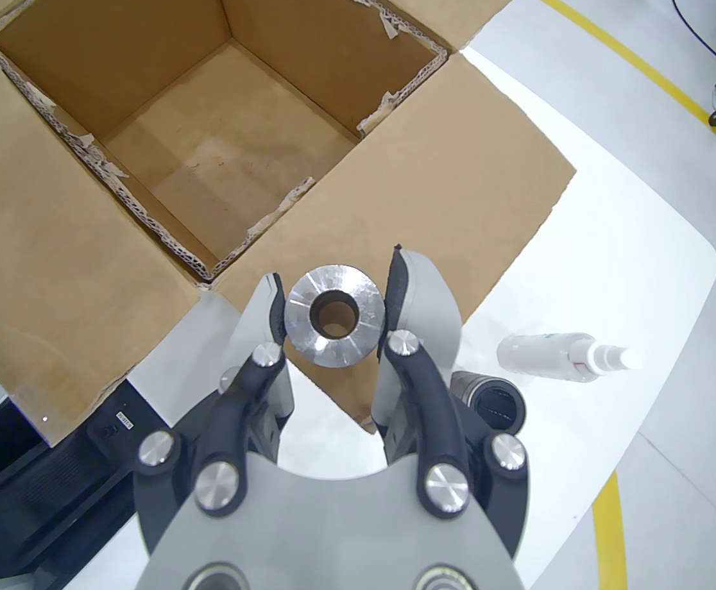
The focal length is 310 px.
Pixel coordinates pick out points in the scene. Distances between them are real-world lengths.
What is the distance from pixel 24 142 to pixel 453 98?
281 millimetres

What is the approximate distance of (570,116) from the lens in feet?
3.864

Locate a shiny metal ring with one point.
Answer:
[303,333]

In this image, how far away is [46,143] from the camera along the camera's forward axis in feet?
0.543

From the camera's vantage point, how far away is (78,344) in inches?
6.22

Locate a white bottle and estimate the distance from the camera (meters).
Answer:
(547, 353), 0.259 meters

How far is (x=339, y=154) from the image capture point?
13.76 inches

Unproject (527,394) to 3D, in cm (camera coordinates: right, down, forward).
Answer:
(17.7, 10.4, 32.9)

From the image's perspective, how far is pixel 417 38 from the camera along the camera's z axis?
0.675ft

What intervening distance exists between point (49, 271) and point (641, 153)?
1.763 metres

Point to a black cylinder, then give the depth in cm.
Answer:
(489, 397), 26.2 cm

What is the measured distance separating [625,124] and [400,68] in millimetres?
1536

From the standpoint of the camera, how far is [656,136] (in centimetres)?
119.1

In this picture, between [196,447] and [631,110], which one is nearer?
[196,447]

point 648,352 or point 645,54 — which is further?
point 645,54

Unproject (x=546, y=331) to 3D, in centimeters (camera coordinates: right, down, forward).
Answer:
(20.5, 4.0, 34.2)

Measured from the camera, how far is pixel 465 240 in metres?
0.186

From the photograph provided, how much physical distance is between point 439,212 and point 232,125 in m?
0.297

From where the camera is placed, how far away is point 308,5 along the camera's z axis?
0.244 metres
